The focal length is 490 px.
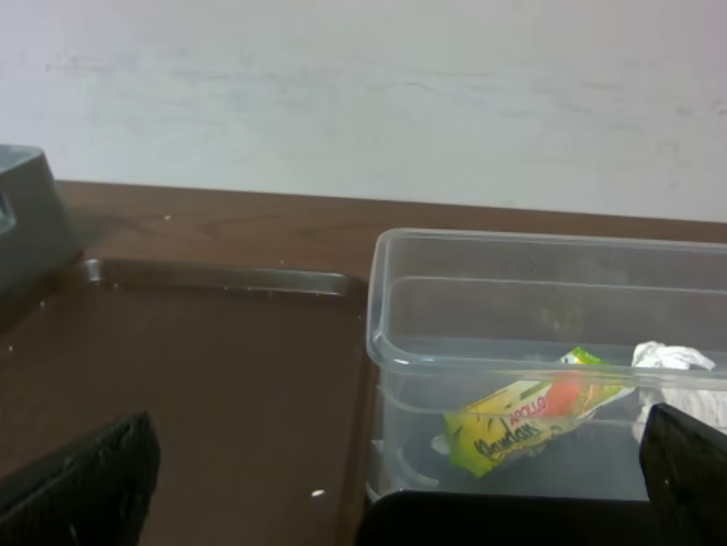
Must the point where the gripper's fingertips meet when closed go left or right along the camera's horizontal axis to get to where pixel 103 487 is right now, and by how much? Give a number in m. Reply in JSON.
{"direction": "left", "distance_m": 0.047}

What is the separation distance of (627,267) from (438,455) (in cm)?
17.9

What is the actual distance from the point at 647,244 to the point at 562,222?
0.26 meters

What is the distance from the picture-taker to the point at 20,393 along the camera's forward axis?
33.0 centimetres

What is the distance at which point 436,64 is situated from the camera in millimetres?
522

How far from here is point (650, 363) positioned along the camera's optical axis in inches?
11.61

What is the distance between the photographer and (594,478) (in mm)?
258

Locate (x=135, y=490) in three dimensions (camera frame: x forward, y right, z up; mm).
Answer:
(91, -41, -40)

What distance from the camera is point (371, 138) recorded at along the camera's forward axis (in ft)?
1.88

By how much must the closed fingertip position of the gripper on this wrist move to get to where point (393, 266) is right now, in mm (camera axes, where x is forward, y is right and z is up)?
(213, 14, 39)

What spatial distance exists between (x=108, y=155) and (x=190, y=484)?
0.49 metres

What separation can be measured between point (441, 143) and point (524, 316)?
28.0 cm

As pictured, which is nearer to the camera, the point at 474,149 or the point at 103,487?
the point at 103,487

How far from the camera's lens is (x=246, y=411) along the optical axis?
318 millimetres

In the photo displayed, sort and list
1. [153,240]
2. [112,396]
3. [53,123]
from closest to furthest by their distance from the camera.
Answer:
[112,396], [153,240], [53,123]

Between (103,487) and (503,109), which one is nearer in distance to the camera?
(103,487)

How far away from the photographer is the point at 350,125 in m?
0.57

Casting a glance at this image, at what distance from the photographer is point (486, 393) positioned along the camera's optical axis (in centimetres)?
22.1

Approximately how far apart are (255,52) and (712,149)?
0.52 metres

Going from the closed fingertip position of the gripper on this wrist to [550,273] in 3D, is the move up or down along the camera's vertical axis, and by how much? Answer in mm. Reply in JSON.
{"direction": "up", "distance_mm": 34}

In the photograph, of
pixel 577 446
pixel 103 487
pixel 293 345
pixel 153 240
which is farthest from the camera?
pixel 153 240

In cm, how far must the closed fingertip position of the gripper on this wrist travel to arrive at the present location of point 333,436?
21.9

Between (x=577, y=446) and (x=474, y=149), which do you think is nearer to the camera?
(x=577, y=446)

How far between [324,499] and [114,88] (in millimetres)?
535

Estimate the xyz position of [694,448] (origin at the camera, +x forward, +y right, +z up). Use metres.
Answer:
(0.076, 0.054, -0.028)

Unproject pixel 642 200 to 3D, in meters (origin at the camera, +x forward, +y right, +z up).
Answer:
(0.565, 0.333, 0.086)

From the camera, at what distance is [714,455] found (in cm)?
7.2
